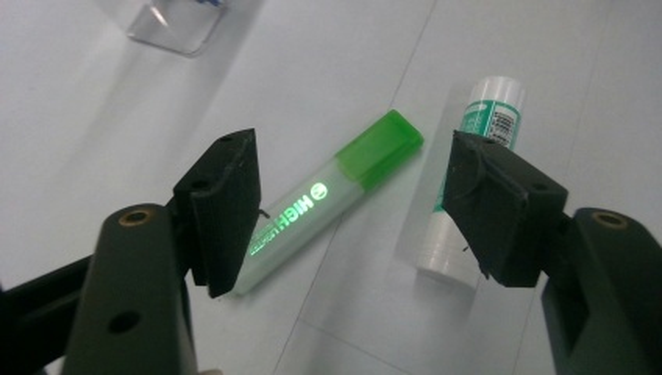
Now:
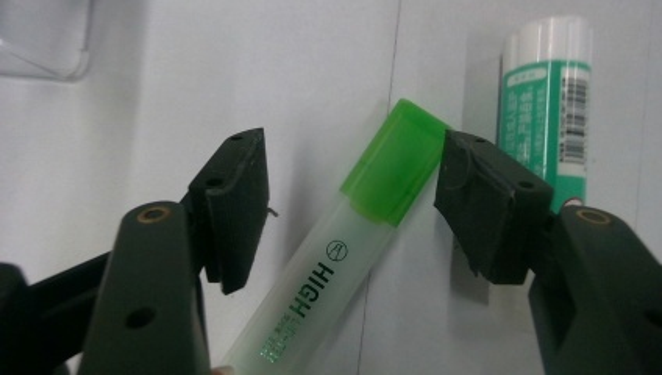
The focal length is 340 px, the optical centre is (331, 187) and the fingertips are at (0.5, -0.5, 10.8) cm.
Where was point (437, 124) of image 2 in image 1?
[411, 128]
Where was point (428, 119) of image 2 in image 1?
[406, 124]
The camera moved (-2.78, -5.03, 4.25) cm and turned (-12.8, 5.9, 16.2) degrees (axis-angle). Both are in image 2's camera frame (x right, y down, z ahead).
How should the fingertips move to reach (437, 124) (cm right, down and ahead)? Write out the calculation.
In image 1: (411, 128)
Lens distortion: small
Corrected for the turn = (411, 128) rotated by (12.8, -5.9, -16.2) degrees = (348, 31)
Disparity in y = 31 - 124 = -93 px
Pixels from centre = 31 - 187 = -156 px
Depth = (focal length · move down - pixels from centre · move ahead) / disparity = (340 · (-5.03) - (-156) · 4.25) / (-93) = (-1710.2 - (-663)) / (-93) = -1047.2 / (-93) = 11.3 cm
Right of the camera = (x - centre x) · depth / focal length = (437 - 331) · 11.3 / 340 = 3.5 cm
Down from the camera = (y - centre y) · depth / focal length = (124 - 187) · 11.3 / 340 = -2.1 cm
From the fingertips = (right, down, depth) - fingertips = (3.5, -2.1, 11.3) - (0.5, -0.5, 10.8) = (3.0, -1.6, 0.5) cm
Would closing now pinch that exact spot? maybe
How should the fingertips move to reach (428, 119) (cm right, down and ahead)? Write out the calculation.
In image 1: (406, 124)
Lens distortion: small
Corrected for the turn = (406, 124) rotated by (12.8, -5.9, -16.2) degrees = (342, 28)
Disparity in y = 28 - 119 = -91 px
Pixels from centre = 28 - 187 = -159 px
Depth = (focal length · move down - pixels from centre · move ahead) / disparity = (340 · (-5.03) - (-159) · 4.25) / (-91) = (-1710.2 - (-675.75)) / (-91) = -1034.45 / (-91) = 11.4 cm
Right of the camera = (x - centre x) · depth / focal length = (428 - 331) · 11.4 / 340 = 3.3 cm
Down from the camera = (y - centre y) · depth / focal length = (119 - 187) · 11.4 / 340 = -2.3 cm
From the fingertips = (right, down, depth) - fingertips = (3.3, -2.3, 11.4) - (0.5, -0.5, 10.8) = (2.8, -1.8, 0.6) cm
Would closing now pinch that exact spot? maybe
